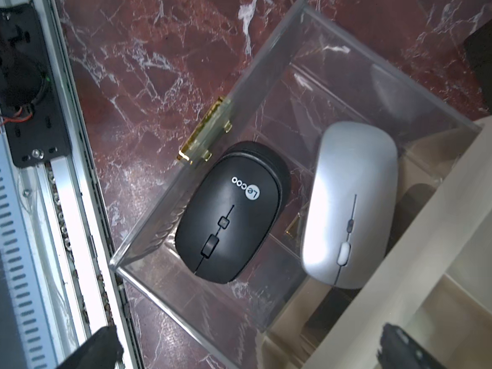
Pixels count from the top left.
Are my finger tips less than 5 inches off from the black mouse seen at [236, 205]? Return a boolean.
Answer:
true
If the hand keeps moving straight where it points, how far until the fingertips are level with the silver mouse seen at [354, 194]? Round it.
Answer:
10 centimetres forward.
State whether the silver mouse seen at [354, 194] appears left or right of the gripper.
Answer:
I'm going with right.
